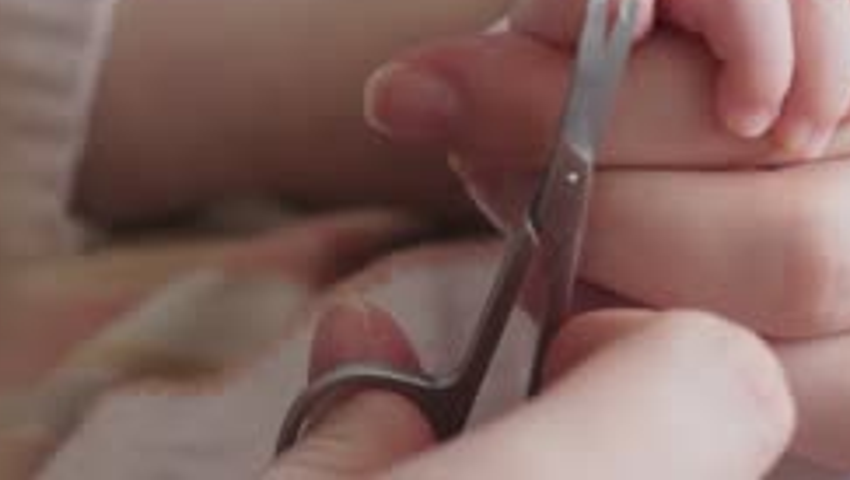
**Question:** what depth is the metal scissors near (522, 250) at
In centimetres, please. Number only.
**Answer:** 38.5

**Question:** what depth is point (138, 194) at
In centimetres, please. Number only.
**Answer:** 52.1

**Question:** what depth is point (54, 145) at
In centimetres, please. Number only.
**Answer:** 51.2

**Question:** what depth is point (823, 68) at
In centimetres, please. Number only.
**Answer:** 40.2

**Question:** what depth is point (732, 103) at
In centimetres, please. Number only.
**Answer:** 40.0

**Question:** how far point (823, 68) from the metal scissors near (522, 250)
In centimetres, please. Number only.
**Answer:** 4.9

